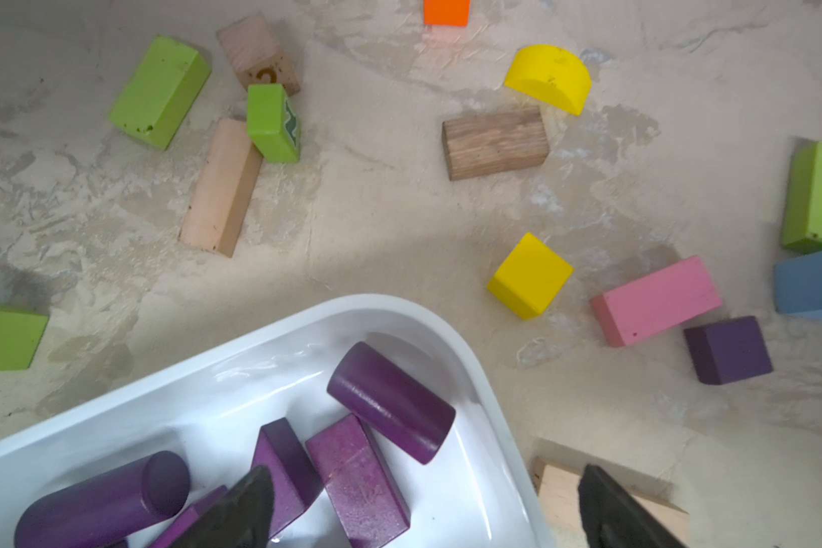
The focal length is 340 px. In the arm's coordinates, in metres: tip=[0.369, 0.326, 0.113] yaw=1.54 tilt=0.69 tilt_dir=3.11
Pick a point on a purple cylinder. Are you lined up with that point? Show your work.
Purple cylinder: at (390, 402)
Where the gripper would land if lowered vertically: (429, 447)
Offset right in the picture: about -0.019 m
Offset up in the picture: about 0.019 m
Picture right, in the arm's axes = (cos(yaw), sin(yaw)) = (cos(1.54), sin(1.54)) = (0.031, 1.000)
Picture up, in the arm's axes = (-sin(yaw), cos(yaw)) = (-1.000, 0.031)
Move = offset right * picture right + offset up * picture up = -0.019 * (0.031, 1.000) + 0.019 * (-1.000, 0.031) = (-0.020, -0.018) m
New position = tip + move = (0.369, 0.326) + (-0.020, -0.018) = (0.349, 0.308) m
Length of the move = sqrt((-0.020)^2 + (-0.018)^2) = 0.027 m
Lined up (within 0.02 m)? 0.027 >= 0.02, so no
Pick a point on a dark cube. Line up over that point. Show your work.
Dark cube: at (727, 351)
Where the gripper would land if lowered vertically: (429, 447)
Offset right in the picture: about 0.163 m
Offset up in the picture: about 0.045 m
Picture right, in the arm's axes = (cos(yaw), sin(yaw)) = (cos(1.54), sin(1.54)) = (0.031, 1.000)
Picture up, in the arm's axes = (-sin(yaw), cos(yaw)) = (-1.000, 0.031)
Move = offset right * picture right + offset up * picture up = 0.163 * (0.031, 1.000) + 0.045 * (-1.000, 0.031) = (-0.040, 0.164) m
New position = tip + move = (0.369, 0.326) + (-0.040, 0.164) = (0.329, 0.490) m
Length of the move = sqrt((-0.040)^2 + 0.164^2) = 0.169 m
Lined up before the move (within 0.02 m)? 0.169 >= 0.02, so no
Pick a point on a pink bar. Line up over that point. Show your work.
Pink bar: at (655, 299)
Where the gripper would land if lowered vertically: (429, 447)
Offset right in the picture: about 0.126 m
Offset up in the picture: about 0.071 m
Picture right, in the arm's axes = (cos(yaw), sin(yaw)) = (cos(1.54), sin(1.54)) = (0.031, 1.000)
Picture up, in the arm's axes = (-sin(yaw), cos(yaw)) = (-1.000, 0.031)
Move = offset right * picture right + offset up * picture up = 0.126 * (0.031, 1.000) + 0.071 * (-1.000, 0.031) = (-0.067, 0.128) m
New position = tip + move = (0.369, 0.326) + (-0.067, 0.128) = (0.302, 0.454) m
Length of the move = sqrt((-0.067)^2 + 0.128^2) = 0.144 m
Lined up before the move (within 0.02 m)? 0.144 >= 0.02, so no
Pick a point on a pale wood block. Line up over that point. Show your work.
Pale wood block: at (558, 493)
Where the gripper would land if lowered vertically: (429, 447)
Offset right in the picture: about 0.066 m
Offset up in the picture: about -0.023 m
Picture right, in the arm's axes = (cos(yaw), sin(yaw)) = (cos(1.54), sin(1.54)) = (0.031, 1.000)
Picture up, in the arm's axes = (-sin(yaw), cos(yaw)) = (-1.000, 0.031)
Move = offset right * picture right + offset up * picture up = 0.066 * (0.031, 1.000) + (-0.023) * (-1.000, 0.031) = (0.025, 0.065) m
New position = tip + move = (0.369, 0.326) + (0.025, 0.065) = (0.394, 0.391) m
Length of the move = sqrt(0.025^2 + 0.065^2) = 0.070 m
Lined up before the move (within 0.02 m)? 0.070 >= 0.02, so no
